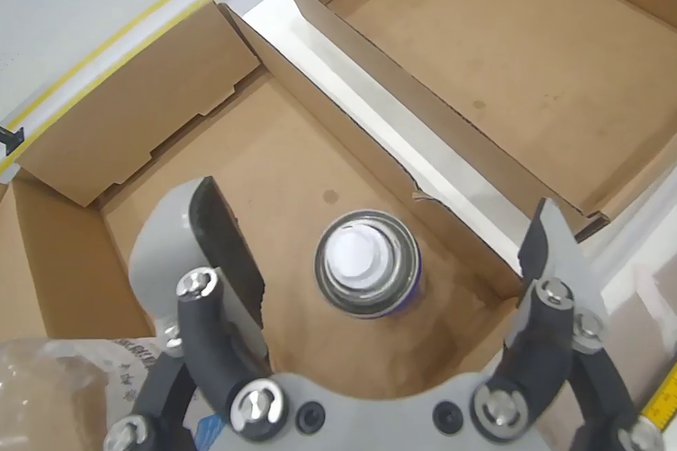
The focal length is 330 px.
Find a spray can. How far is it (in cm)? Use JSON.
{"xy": [368, 258], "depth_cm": 11.6}
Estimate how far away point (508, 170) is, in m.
0.181
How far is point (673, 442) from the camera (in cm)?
15.5
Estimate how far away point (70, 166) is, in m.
0.256
